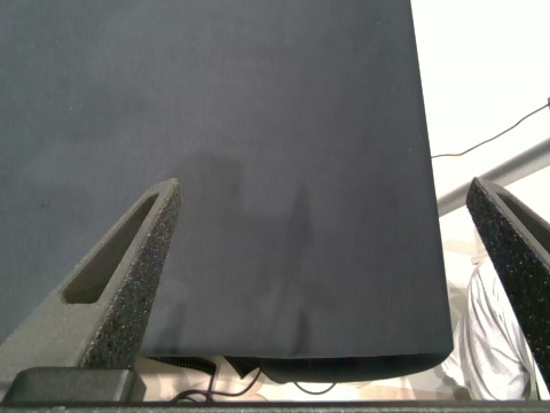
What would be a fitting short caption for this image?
Gripper over an empty dark surface
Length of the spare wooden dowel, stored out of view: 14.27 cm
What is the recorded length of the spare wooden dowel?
14.27 cm
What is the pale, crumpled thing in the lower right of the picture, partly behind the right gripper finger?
A piece of whitish fabric
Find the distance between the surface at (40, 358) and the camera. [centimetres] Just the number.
6.8
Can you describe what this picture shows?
A gripper's two dark, speckled fingers reach over a plain dark flat surface, with cables below it and pale fabric and a bright background off to the right.
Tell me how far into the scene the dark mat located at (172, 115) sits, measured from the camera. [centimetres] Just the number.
35.2
